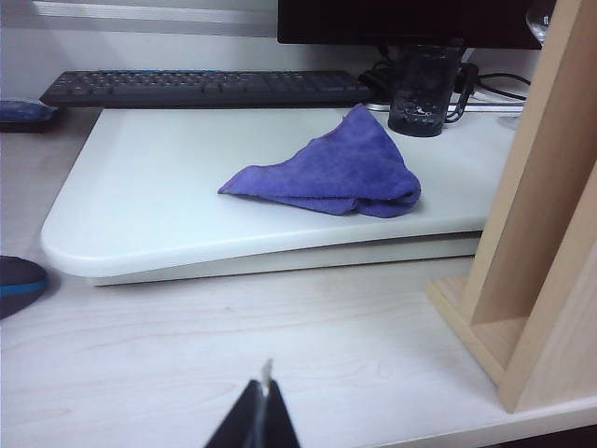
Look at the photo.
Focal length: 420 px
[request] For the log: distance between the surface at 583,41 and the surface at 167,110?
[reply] 475 mm
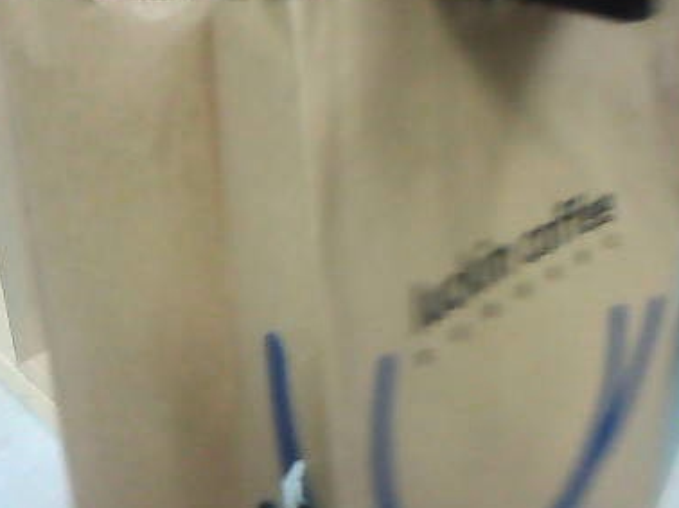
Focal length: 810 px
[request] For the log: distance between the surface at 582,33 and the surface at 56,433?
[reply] 230 mm
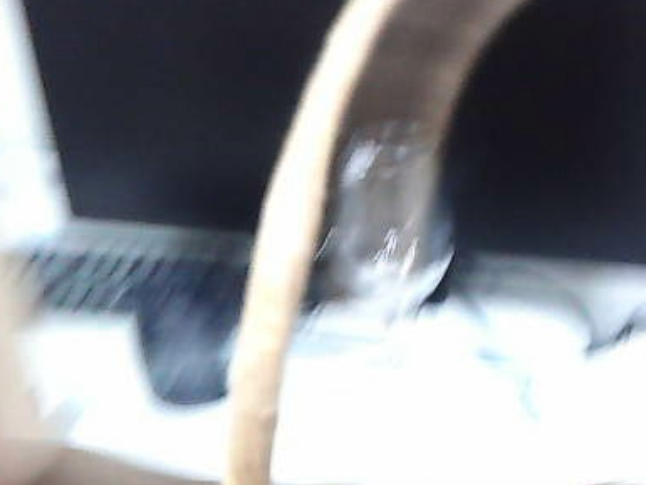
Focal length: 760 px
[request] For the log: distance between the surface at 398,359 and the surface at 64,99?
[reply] 355 mm
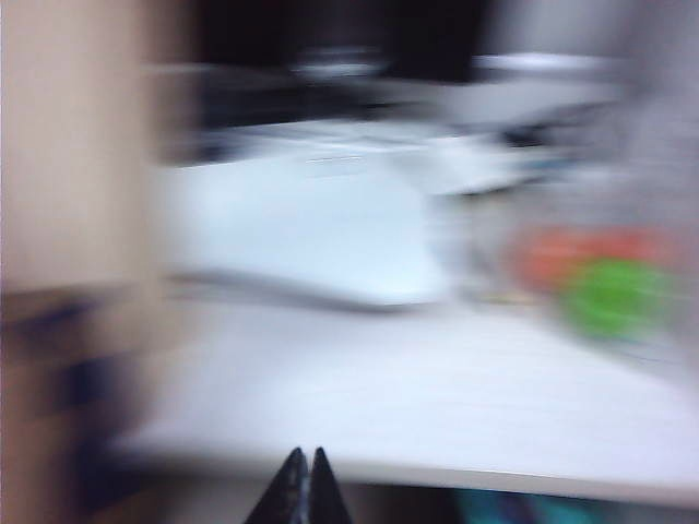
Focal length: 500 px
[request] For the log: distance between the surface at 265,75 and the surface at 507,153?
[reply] 385 mm
